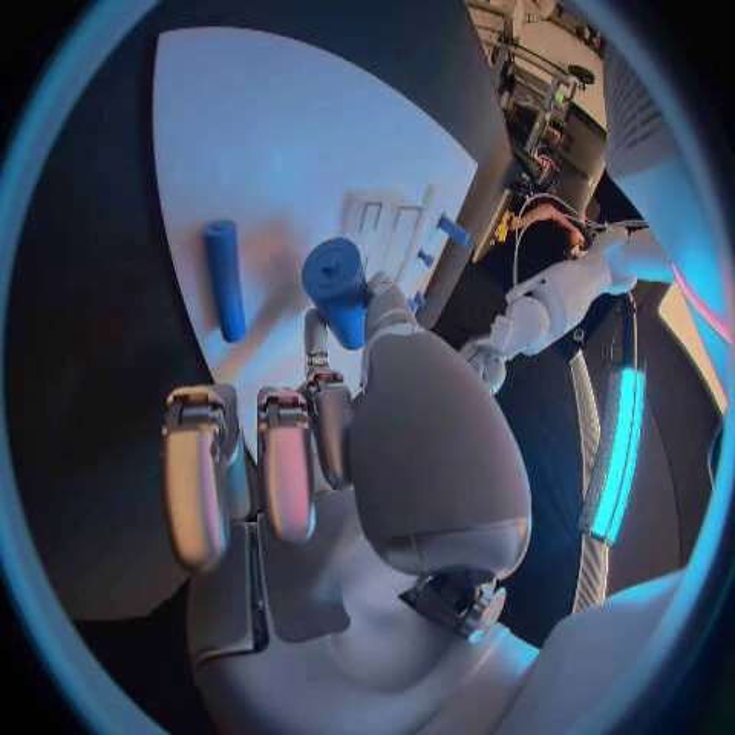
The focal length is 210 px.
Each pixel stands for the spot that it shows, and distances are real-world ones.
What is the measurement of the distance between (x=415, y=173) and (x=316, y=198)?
111mm

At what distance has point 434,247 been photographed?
28.4 centimetres

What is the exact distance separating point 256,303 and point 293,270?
0.096 feet

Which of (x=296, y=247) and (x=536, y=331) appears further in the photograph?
(x=536, y=331)

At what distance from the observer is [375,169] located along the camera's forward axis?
12.1 centimetres

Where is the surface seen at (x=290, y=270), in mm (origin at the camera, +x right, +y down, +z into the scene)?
(-46, -50, 122)

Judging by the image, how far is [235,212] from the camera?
7.4cm

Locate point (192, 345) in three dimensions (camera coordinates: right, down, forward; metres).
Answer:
(-0.099, -0.010, 0.095)

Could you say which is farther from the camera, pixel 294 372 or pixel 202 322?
pixel 294 372

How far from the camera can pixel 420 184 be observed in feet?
0.56

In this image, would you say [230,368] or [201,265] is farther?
[230,368]

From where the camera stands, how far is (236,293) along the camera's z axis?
0.279 ft

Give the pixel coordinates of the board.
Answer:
[293,138]

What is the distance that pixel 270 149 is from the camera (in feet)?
0.22

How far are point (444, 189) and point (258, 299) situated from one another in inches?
9.49

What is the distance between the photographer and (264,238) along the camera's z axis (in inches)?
3.72

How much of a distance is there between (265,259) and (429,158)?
17.2 cm

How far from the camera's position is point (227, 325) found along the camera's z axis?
0.297 ft
